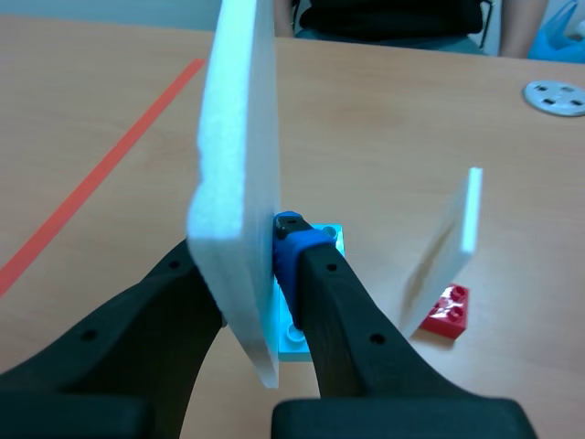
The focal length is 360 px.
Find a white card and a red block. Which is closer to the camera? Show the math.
White card: pixel (234, 205), depth ≈ 5.5 cm
Red block: pixel (445, 320), depth ≈ 24.0 cm
Compare the depths: 5.5 < 24.0
Closer to the camera: white card
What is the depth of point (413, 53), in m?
0.518
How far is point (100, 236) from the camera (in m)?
0.313
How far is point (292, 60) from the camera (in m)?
0.510
